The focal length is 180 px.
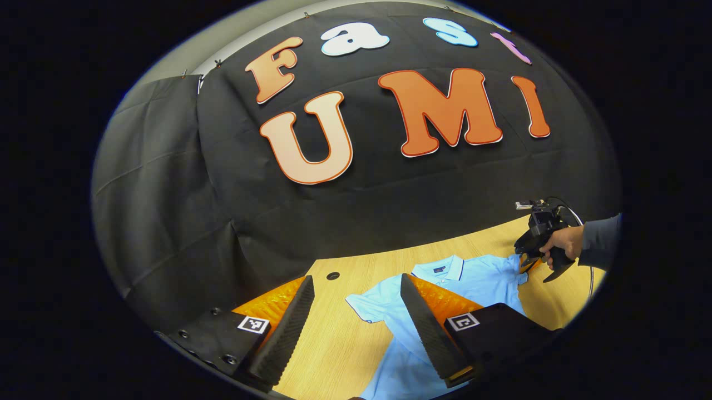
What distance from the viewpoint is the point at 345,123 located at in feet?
1.666

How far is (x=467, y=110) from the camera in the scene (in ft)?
1.311

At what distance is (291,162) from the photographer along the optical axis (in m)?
0.602

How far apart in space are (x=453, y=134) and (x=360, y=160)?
316 millimetres

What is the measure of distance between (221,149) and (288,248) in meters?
0.595

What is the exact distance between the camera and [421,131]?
1.555 feet

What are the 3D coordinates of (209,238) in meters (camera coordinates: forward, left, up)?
(0.511, 0.569, -0.153)

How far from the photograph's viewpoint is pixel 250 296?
0.569 m

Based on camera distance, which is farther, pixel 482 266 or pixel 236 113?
pixel 236 113

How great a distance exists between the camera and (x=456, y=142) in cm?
46.1

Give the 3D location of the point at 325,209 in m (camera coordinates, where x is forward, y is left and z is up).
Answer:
(0.677, 0.115, -0.022)

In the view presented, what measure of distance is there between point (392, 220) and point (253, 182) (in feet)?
1.902

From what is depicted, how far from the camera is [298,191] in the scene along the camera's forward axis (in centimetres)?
66.4

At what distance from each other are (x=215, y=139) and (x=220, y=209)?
1.138 ft

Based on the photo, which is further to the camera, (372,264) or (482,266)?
(372,264)

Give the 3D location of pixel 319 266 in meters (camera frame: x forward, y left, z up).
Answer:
(0.740, 0.158, -0.319)

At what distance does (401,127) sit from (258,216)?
0.664 metres

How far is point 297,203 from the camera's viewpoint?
0.689m

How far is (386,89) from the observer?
0.429m

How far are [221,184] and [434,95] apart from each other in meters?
0.869

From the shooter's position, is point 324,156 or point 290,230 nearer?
point 324,156
